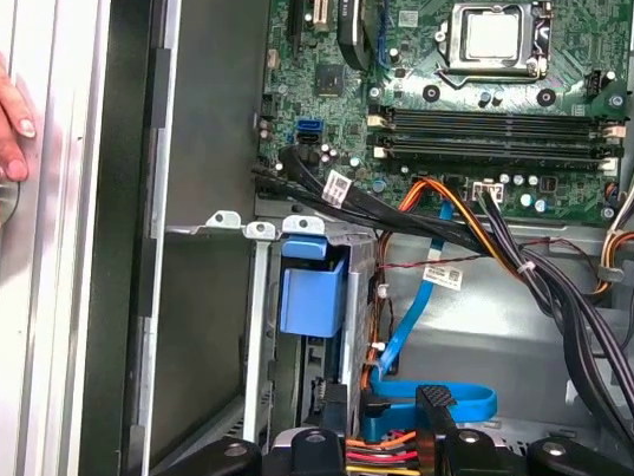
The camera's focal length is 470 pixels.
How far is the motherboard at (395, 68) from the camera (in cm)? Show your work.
Physical size ≈ 24.7 cm
Edge pixels: (267, 62), (629, 81)
Size in the image = √((629 − 267)² + (81 − 62)²) = 362 px
Depth = focal length × physical size / size in the image = 470 × 24.7 / 362 = 32.1 cm
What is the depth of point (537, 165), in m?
0.30
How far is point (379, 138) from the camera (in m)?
0.32
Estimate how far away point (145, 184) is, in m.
0.19
